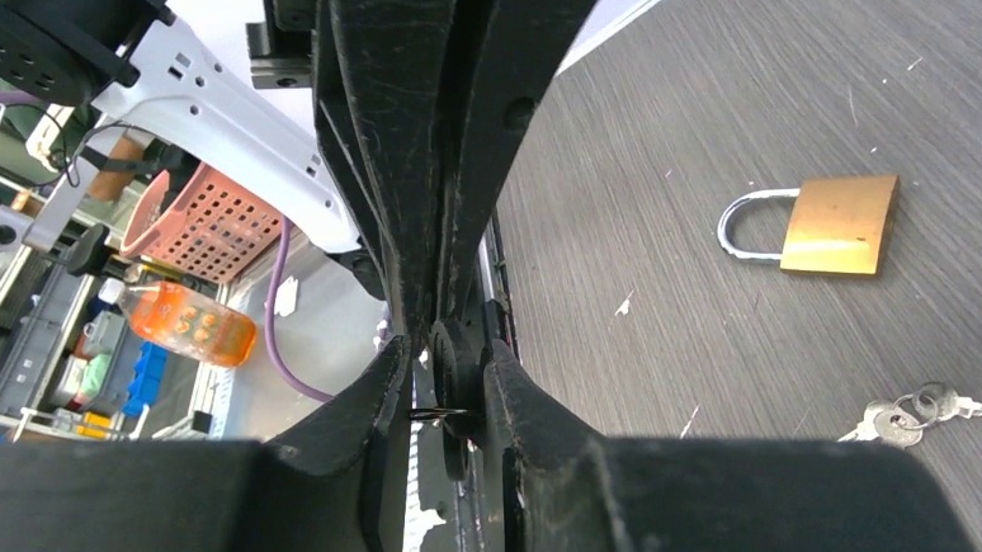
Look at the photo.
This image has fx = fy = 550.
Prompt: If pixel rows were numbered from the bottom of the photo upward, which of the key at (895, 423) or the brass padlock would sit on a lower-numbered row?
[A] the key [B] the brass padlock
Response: A

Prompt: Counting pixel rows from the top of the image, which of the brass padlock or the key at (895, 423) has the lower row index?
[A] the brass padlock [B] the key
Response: A

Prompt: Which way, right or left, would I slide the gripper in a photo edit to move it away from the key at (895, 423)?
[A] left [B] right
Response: A

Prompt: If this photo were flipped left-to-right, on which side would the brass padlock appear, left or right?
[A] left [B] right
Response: A

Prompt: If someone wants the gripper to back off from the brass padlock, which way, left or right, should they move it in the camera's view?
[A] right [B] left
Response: B

